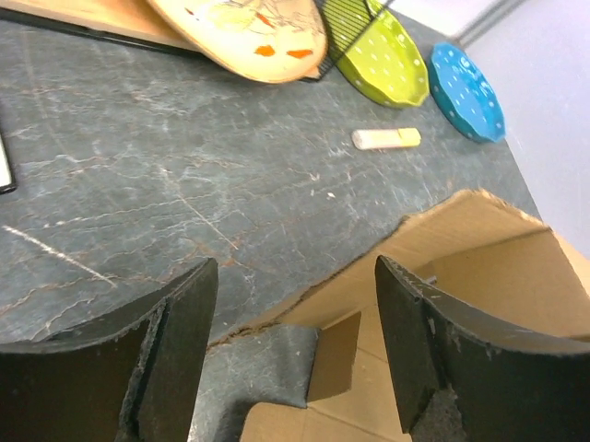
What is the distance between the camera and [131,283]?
0.23m

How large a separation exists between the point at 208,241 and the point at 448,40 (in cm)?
70.7

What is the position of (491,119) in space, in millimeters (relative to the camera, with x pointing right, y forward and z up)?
(346, 649, 186)

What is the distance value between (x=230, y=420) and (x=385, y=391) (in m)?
0.14

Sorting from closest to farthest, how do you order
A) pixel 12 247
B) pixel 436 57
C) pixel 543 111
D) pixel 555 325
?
pixel 555 325 < pixel 12 247 < pixel 436 57 < pixel 543 111

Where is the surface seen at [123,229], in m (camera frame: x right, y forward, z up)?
(-0.116, 0.235, -0.005)

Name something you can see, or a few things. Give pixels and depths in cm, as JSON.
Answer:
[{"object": "yellow stick", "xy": [386, 138], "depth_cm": 42.9}, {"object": "blue plate", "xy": [469, 92], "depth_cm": 64.7}, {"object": "green plate", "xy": [383, 60], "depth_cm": 50.4}]

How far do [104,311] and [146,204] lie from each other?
76 millimetres

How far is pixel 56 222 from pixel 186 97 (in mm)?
146

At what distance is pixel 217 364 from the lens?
0.24 meters

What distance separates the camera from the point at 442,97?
558mm

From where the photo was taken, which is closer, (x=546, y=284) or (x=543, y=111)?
(x=546, y=284)

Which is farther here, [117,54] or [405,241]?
[117,54]

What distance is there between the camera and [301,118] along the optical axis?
375 millimetres

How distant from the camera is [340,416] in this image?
0.895 ft

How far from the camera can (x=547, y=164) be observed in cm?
66.0

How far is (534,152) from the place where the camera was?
2.221 feet

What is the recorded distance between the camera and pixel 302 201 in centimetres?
33.4
